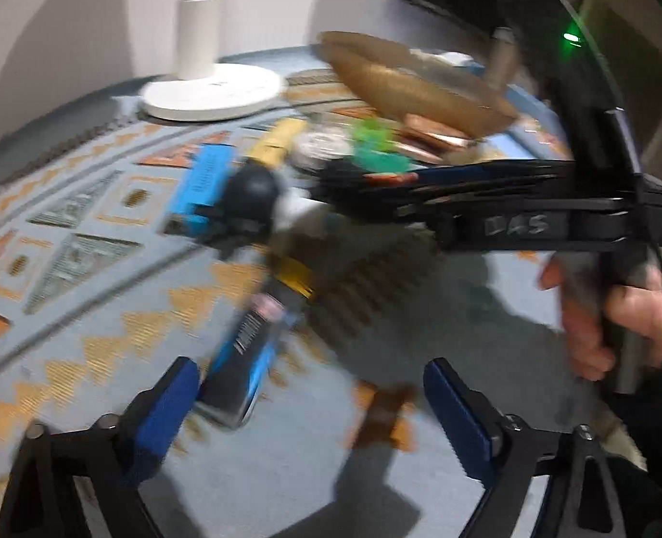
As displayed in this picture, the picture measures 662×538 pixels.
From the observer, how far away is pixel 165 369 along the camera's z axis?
11.0 centimetres

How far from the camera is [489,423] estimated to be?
6.6 cm

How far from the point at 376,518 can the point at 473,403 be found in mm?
70

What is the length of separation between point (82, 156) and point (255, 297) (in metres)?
0.220

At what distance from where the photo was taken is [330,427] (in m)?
0.113

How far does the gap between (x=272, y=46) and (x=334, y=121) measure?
227 millimetres

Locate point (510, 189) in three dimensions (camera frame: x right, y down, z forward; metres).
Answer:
(0.065, -0.029, 0.090)

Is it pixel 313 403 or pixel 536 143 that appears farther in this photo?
pixel 536 143

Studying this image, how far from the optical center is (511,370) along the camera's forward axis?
149mm

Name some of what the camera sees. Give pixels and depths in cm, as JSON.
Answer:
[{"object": "patterned rug", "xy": [86, 322], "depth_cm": 10.9}]

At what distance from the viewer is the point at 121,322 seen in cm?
11.5

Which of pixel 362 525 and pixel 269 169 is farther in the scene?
pixel 269 169

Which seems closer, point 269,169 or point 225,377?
point 225,377

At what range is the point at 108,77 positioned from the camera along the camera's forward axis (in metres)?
0.228

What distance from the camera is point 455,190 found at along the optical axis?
10.4 cm

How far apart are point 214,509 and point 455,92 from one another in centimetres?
54.0

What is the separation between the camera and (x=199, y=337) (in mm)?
123

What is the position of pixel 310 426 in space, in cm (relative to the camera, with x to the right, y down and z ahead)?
(-0.8, 6.6, 11.2)
